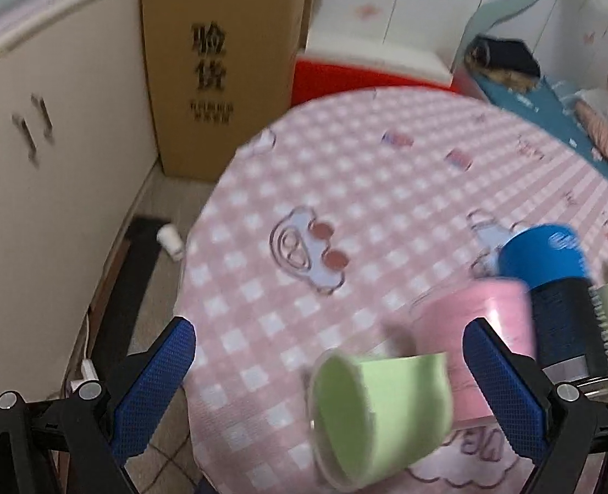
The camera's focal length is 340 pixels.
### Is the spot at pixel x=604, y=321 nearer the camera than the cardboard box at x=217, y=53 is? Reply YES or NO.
YES.

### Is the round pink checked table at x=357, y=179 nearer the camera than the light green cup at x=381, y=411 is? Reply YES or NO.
NO.

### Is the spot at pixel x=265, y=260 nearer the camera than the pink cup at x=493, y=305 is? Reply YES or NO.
NO.

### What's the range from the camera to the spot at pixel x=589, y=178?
About 33.2 cm.

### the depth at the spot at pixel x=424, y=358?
About 12.8 cm.

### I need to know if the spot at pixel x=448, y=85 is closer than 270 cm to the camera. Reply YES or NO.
YES.

